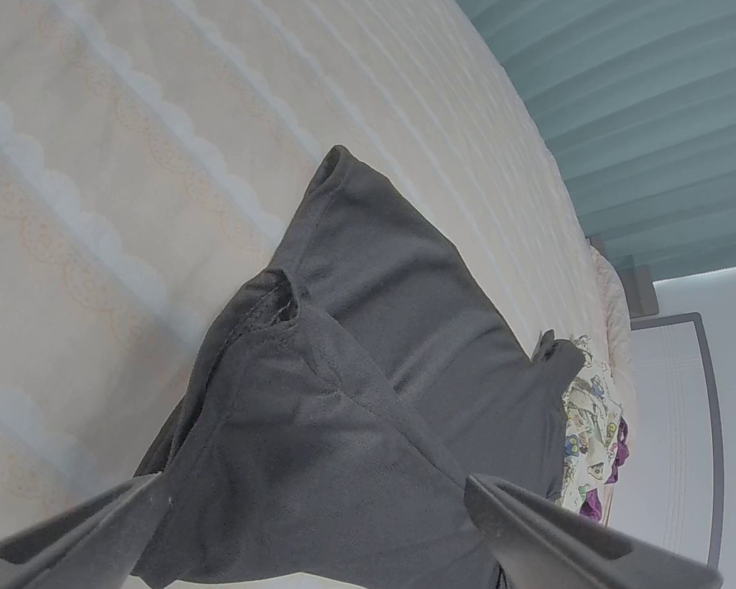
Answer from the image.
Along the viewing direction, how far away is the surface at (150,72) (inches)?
about 5.6 inches
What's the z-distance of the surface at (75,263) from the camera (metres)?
about 0.103 metres
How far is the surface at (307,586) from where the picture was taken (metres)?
about 0.141 metres
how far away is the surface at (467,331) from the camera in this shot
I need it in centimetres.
about 30.7 centimetres
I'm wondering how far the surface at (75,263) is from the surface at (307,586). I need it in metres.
about 0.208 metres
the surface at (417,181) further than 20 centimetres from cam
yes
